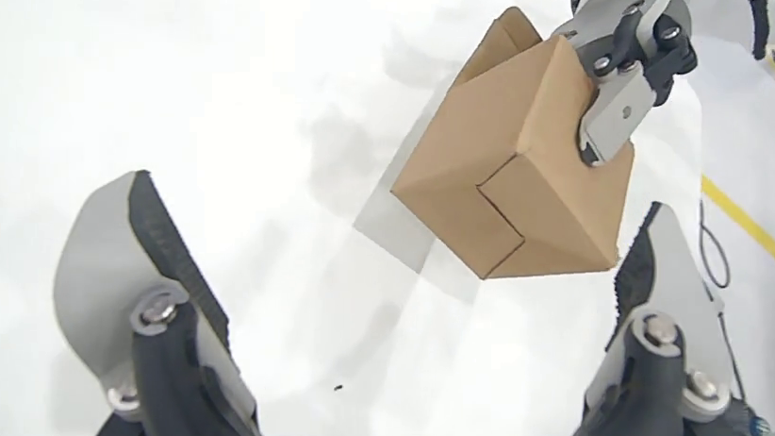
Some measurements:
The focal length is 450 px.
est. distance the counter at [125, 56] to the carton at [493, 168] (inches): 9
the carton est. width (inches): 4
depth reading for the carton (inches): 7
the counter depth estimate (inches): 10
